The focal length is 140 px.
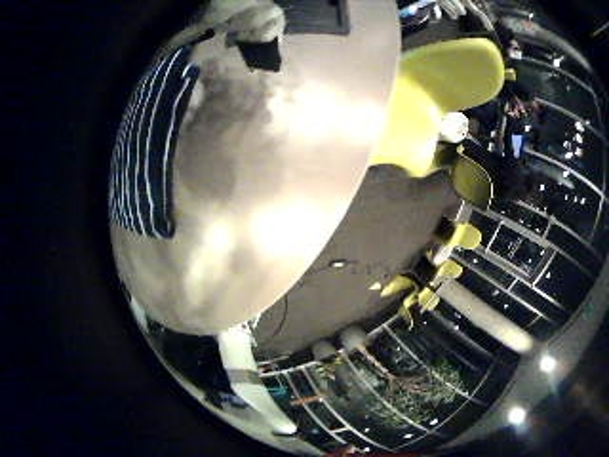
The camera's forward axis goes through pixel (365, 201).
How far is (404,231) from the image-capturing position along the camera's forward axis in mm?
1799

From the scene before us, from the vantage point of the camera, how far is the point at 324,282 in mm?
1331

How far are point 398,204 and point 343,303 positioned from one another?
1542 millimetres

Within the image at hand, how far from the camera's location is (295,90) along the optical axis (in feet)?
0.351

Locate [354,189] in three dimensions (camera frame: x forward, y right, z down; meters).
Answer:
(0.194, -0.014, -0.016)

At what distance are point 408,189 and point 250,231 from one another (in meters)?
1.506

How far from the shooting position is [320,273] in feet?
4.091

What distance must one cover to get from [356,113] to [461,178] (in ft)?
3.950

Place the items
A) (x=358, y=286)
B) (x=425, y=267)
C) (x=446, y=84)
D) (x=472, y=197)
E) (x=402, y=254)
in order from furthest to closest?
(x=425, y=267)
(x=402, y=254)
(x=358, y=286)
(x=472, y=197)
(x=446, y=84)

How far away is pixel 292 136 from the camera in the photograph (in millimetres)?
124

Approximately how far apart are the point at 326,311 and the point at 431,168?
2168 mm

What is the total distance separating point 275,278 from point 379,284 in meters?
2.252

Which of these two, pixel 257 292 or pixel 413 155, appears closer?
pixel 257 292

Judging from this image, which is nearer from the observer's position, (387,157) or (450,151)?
(387,157)

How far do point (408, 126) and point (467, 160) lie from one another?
66.7 centimetres

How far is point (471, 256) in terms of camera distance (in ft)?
14.933

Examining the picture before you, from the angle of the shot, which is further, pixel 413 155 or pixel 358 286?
pixel 358 286

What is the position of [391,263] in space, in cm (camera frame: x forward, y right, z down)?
(195.3, 37.2, 90.3)

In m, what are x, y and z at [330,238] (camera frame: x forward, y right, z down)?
(1.160, -0.296, 0.316)

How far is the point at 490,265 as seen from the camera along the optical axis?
13.162 feet

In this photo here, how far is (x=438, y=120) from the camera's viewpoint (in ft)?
2.245

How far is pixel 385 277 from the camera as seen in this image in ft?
6.685

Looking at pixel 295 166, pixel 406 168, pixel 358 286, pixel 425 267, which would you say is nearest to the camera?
pixel 295 166
